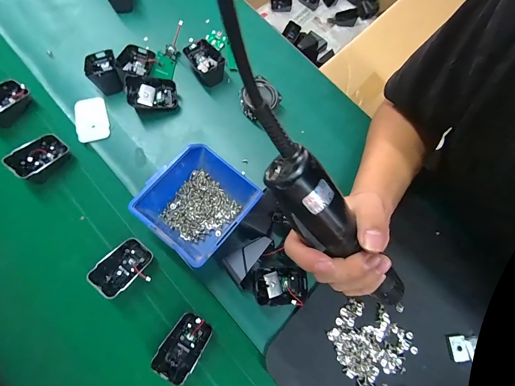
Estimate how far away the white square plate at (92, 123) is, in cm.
40.9
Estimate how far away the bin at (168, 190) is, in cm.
35.5
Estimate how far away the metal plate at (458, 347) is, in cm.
34.2
